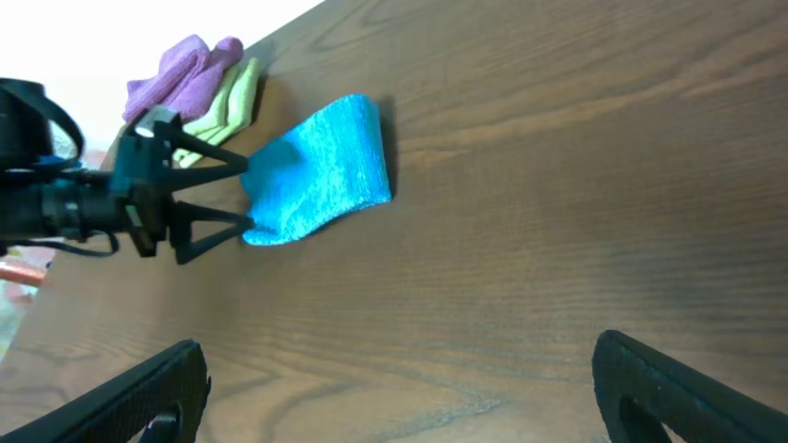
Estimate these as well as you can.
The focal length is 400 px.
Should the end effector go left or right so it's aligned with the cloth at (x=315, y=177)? My answer: left.
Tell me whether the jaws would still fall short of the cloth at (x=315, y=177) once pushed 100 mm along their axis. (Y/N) Y
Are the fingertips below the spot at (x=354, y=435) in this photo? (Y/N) N.
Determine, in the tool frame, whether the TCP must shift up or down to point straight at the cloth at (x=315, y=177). The gripper should go down.
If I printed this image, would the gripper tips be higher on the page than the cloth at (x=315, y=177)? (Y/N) N.
